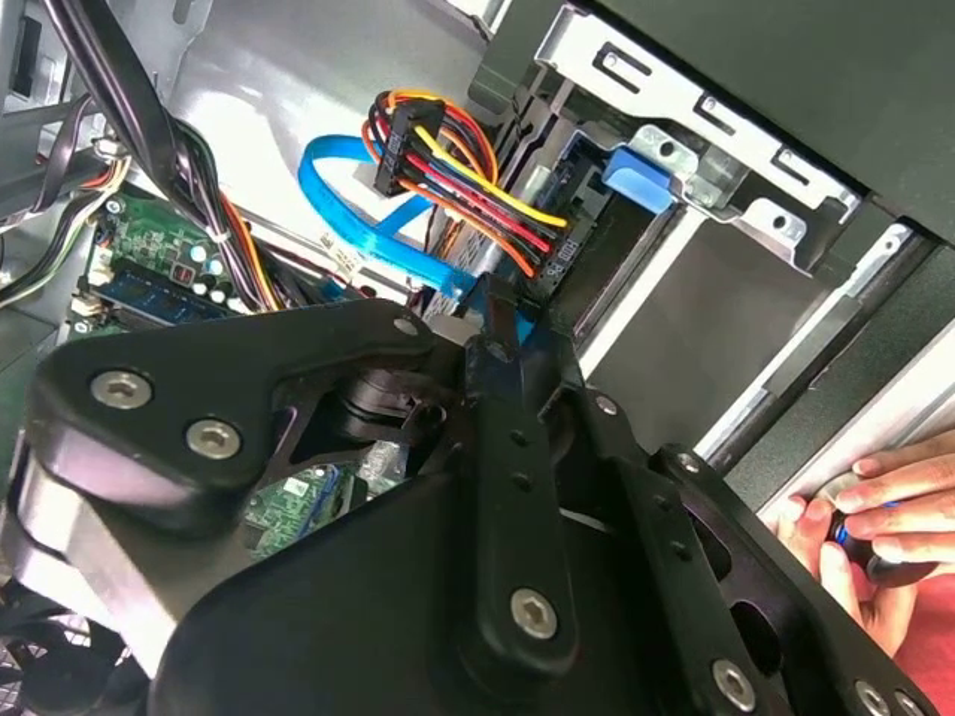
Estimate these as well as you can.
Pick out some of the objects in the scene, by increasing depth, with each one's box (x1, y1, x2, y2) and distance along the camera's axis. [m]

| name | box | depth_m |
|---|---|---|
| black power connector | [375, 100, 446, 197] | 0.143 |
| black cable bundle | [43, 0, 279, 310] | 0.191 |
| black cable bundle | [31, 94, 91, 213] | 0.203 |
| black cable bundle | [0, 194, 98, 304] | 0.275 |
| green circuit board | [96, 194, 227, 288] | 0.288 |
| black computer fan | [0, 580, 148, 716] | 0.307 |
| green circuit board | [67, 316, 127, 340] | 0.310 |
| green circuit board | [243, 465, 354, 559] | 0.380 |

